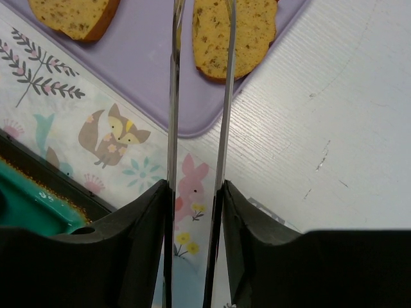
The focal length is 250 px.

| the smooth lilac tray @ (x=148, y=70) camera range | 0.256 meters |
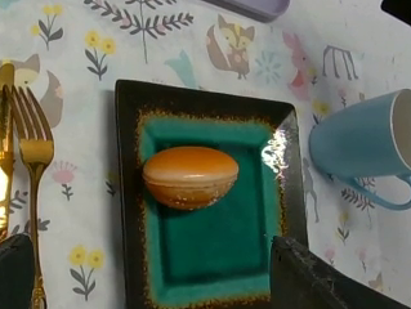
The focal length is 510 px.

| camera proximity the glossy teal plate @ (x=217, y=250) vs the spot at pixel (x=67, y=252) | the spot at pixel (x=67, y=252) |
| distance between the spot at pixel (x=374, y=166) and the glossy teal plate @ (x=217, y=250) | 0.184 meters |
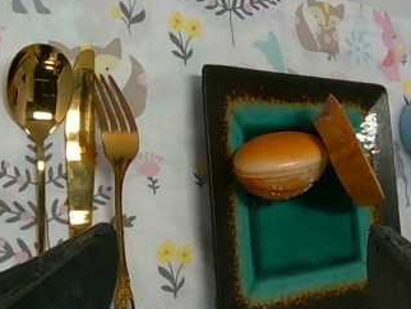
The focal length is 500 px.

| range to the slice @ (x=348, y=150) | 0.358 meters |
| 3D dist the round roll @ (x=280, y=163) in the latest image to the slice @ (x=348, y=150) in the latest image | 0.052 meters |
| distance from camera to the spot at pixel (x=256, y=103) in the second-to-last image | 0.491 meters |
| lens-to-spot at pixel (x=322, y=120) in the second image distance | 0.586 meters |
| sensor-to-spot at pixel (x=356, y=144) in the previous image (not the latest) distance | 0.515 meters |
